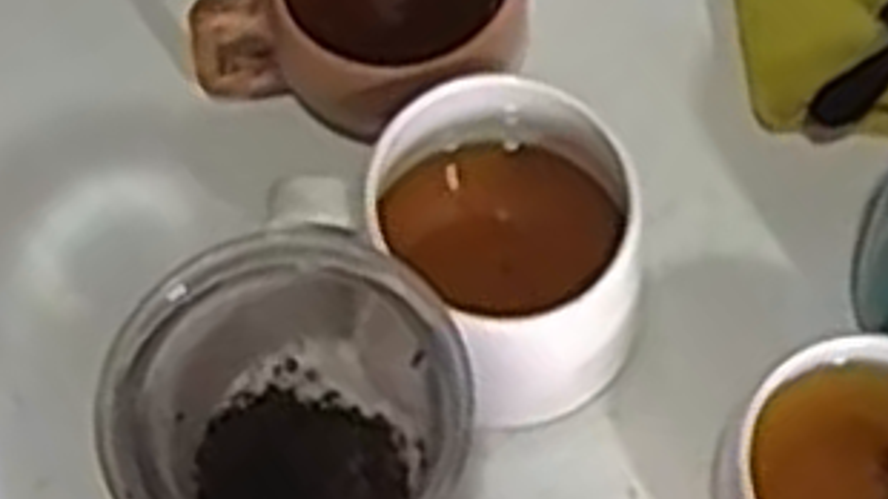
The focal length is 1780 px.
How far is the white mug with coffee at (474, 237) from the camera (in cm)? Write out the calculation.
Edges: (389, 124), (627, 358)
Physical size ≈ 10.0 cm
Size in the image = √((627 - 389)² + (358 - 124)²) = 334 px
Depth = focal length · physical size / size in the image = 1780 · 10.0 / 334 = 53.3 cm
